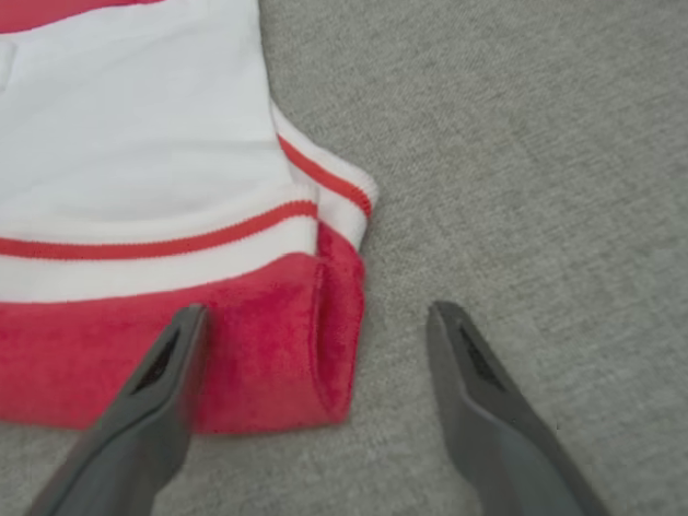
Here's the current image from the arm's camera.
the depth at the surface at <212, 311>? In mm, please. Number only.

97

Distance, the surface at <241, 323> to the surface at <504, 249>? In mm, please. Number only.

51

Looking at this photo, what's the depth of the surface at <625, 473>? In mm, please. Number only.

84

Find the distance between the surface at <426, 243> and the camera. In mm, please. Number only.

109

